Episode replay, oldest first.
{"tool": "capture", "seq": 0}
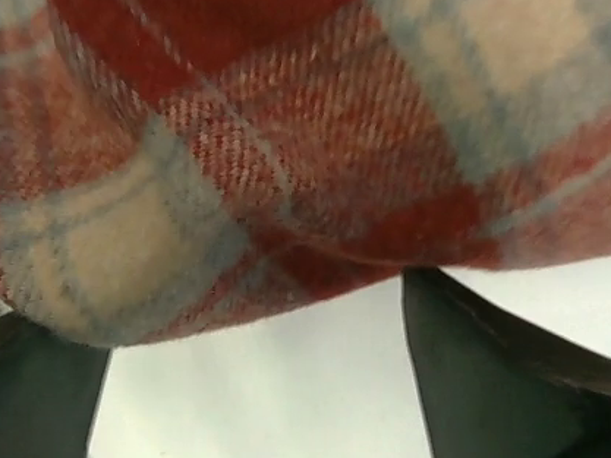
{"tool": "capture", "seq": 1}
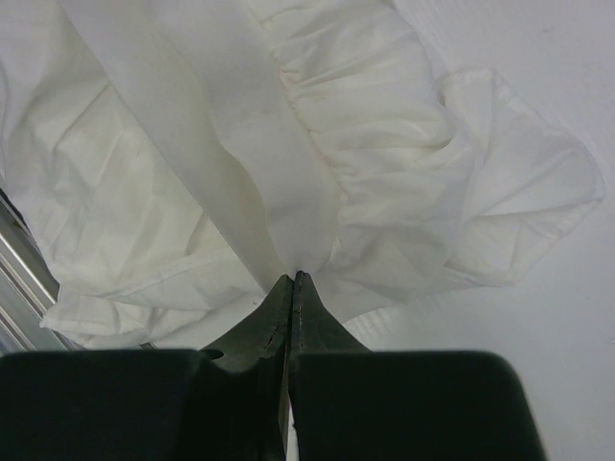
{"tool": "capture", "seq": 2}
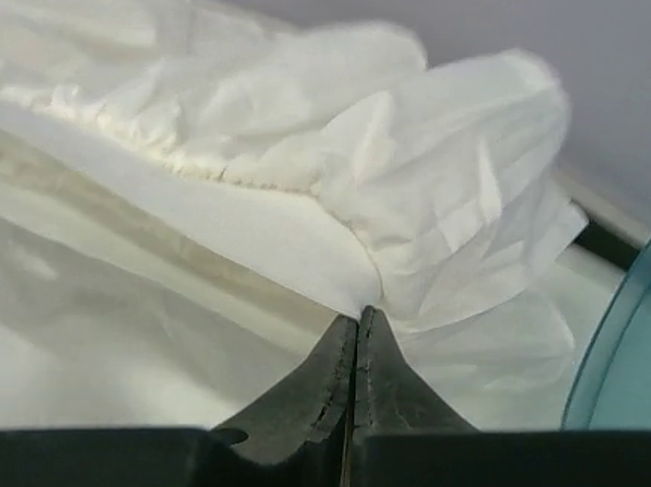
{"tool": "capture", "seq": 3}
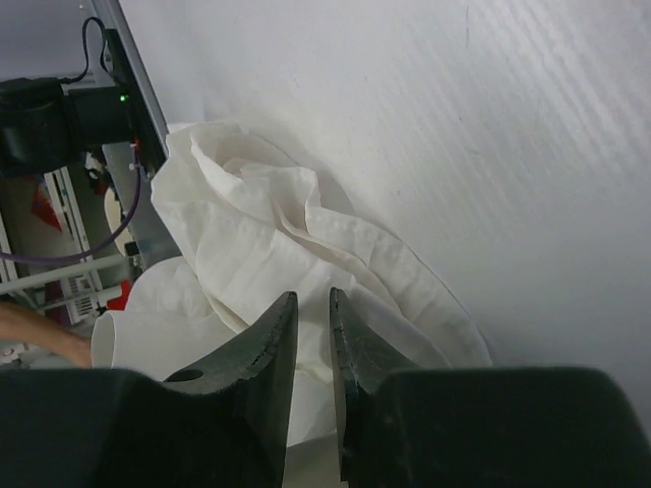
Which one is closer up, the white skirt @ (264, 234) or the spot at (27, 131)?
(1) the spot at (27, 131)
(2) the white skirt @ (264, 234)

(2) the white skirt @ (264, 234)

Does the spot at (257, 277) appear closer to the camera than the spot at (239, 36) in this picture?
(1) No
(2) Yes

(2) Yes

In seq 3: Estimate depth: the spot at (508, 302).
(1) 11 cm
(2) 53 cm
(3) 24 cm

(1) 11 cm

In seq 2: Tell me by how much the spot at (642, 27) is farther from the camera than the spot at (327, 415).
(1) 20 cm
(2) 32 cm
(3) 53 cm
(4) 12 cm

(1) 20 cm

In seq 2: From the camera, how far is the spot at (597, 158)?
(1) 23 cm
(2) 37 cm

(2) 37 cm

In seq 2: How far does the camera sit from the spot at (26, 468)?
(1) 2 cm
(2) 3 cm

(2) 3 cm

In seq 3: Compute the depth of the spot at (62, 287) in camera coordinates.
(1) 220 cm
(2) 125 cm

(1) 220 cm

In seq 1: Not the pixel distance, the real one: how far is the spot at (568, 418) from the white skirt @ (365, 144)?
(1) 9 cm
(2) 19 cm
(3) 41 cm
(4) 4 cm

(2) 19 cm

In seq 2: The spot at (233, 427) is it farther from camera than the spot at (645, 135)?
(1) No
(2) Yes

(1) No

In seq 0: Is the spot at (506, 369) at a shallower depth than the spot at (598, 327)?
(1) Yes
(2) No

(1) Yes

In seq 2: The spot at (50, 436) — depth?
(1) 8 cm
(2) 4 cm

(2) 4 cm

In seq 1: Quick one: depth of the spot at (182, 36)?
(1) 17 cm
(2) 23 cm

(1) 17 cm

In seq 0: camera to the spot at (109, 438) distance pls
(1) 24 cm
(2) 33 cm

(1) 24 cm

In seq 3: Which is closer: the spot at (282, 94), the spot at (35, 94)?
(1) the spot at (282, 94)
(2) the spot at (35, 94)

(1) the spot at (282, 94)

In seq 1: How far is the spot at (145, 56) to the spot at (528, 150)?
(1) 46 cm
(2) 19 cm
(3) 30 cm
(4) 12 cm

(2) 19 cm

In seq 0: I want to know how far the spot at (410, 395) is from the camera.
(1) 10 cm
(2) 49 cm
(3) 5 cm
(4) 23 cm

(4) 23 cm

